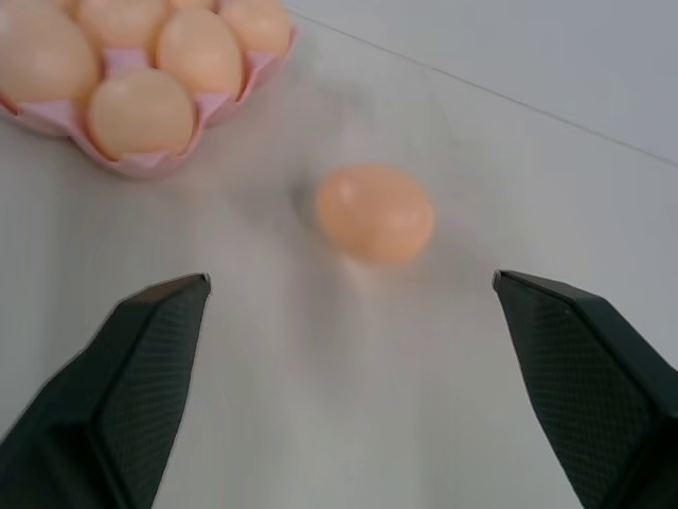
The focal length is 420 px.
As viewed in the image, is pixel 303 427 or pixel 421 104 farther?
pixel 421 104

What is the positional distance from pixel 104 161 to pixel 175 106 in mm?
34

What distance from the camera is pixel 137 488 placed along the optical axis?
0.065 m

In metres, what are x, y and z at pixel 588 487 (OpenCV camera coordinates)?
(0.042, 0.038, 0.068)

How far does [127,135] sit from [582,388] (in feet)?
0.498

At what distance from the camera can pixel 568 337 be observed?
2.87 inches

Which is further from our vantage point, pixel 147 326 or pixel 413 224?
pixel 413 224

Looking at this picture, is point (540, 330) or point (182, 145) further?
point (182, 145)

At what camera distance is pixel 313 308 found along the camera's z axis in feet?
0.507

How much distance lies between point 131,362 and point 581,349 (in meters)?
0.073

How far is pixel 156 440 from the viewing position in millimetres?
72

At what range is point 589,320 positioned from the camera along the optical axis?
68 millimetres

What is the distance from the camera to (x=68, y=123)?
0.150 meters

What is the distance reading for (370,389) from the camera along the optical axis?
14.5 centimetres

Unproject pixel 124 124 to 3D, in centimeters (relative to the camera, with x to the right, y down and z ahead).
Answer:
(-7.3, -4.5, 14.4)

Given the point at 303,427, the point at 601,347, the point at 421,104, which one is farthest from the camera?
the point at 421,104

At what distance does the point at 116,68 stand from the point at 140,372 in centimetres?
13.9

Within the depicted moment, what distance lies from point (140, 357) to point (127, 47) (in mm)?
148

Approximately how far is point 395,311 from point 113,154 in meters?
0.118

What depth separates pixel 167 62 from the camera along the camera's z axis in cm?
15.7

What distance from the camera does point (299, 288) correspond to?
15.7cm

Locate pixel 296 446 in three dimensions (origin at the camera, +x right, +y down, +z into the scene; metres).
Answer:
(-0.012, 0.060, 0.130)

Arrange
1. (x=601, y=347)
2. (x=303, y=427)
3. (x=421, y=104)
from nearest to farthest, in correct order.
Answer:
(x=601, y=347) → (x=303, y=427) → (x=421, y=104)
